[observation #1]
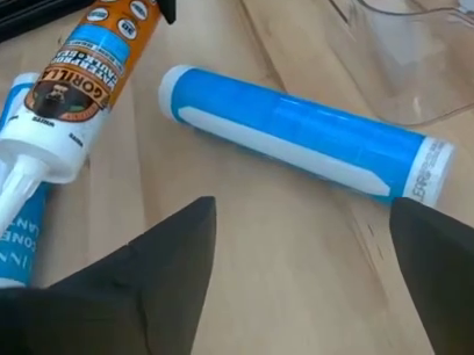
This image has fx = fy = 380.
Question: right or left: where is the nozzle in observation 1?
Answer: left

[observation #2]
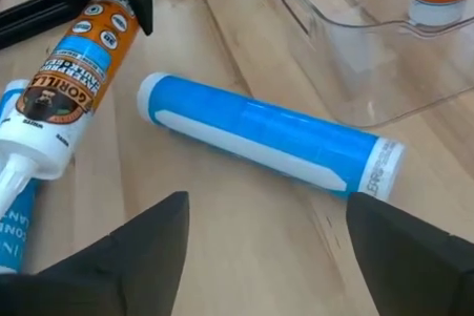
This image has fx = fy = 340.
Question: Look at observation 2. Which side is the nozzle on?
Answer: left

